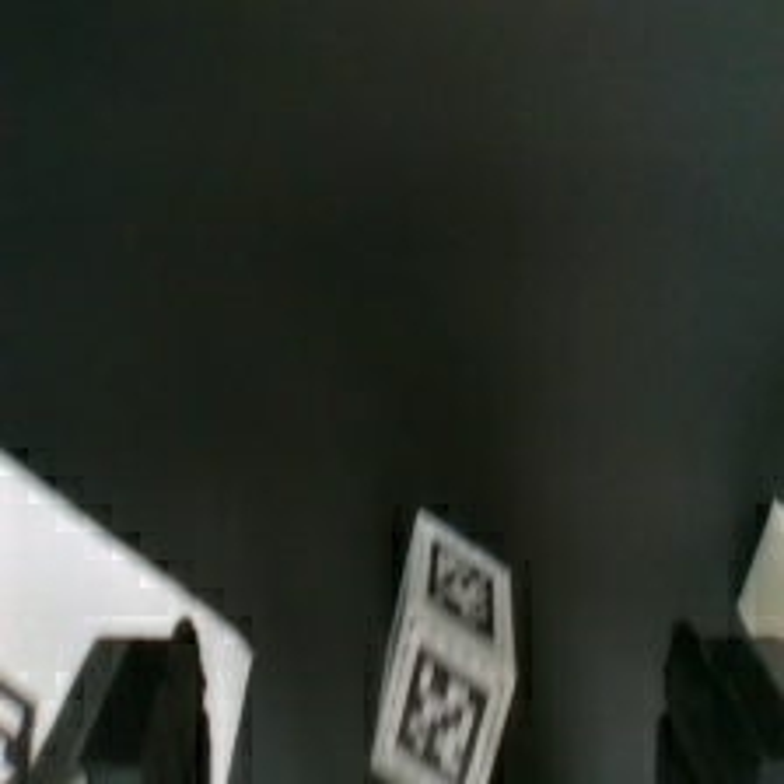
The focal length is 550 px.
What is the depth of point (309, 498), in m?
0.179
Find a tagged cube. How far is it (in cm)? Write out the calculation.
Position in the image: (449, 649)
Opposite edges: (391, 643), (512, 663)
Apparent size = √((512 - 391)² + (663 - 643)²) = 123 px
Actual size ≈ 3.2 cm
Distance from the camera = focal length · actual size / apparent size = 550 · 3.2 / 123 = 14.3 cm
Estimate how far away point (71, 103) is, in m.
0.168
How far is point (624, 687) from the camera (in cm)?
17.6
